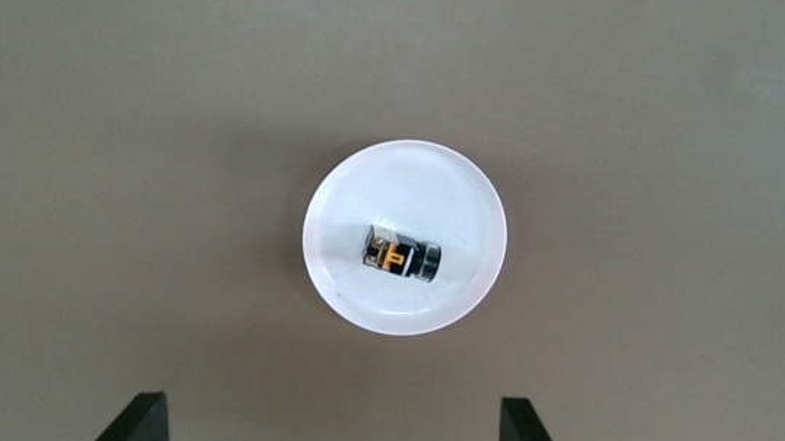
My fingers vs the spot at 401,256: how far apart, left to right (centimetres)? Close to 3.6cm to the right.
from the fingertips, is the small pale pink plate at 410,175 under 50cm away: Yes
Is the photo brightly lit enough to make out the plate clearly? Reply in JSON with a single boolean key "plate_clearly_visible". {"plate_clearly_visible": true}
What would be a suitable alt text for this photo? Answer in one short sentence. A small black and orange component rests on a round white plate on a plain brownish surface.
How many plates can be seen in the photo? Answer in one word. One
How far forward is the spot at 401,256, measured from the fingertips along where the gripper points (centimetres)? It's 33.1cm.
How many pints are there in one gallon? 8 pints
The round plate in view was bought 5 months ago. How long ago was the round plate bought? 5 months ago
